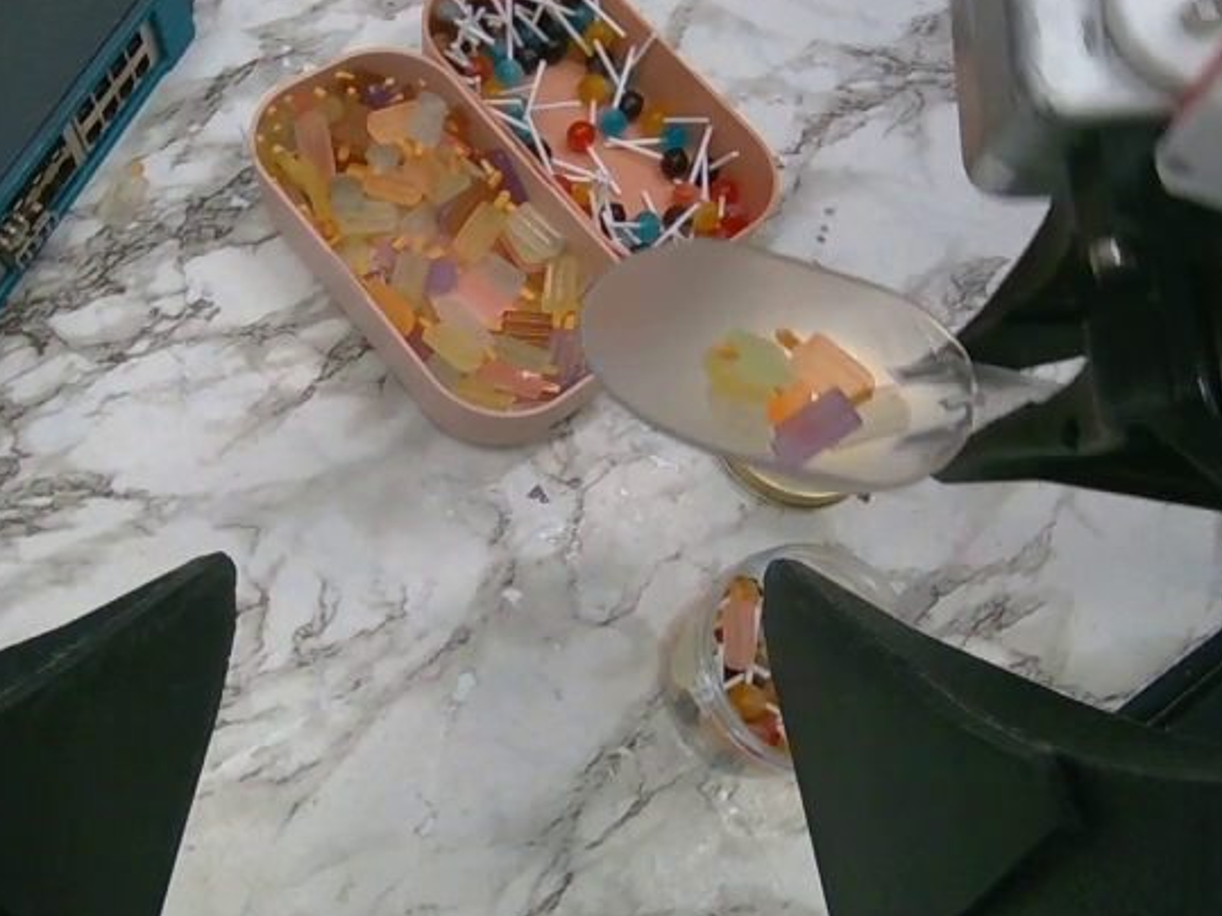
<question>is the scoop at column 663, row 307 thinner than 9 centimetres across
True or false?</question>
<answer>true</answer>
<question>Tell me how far it is between the scoop at column 663, row 307 and the jar at column 724, row 710. [cm]</question>
<answer>16.8 centimetres</answer>
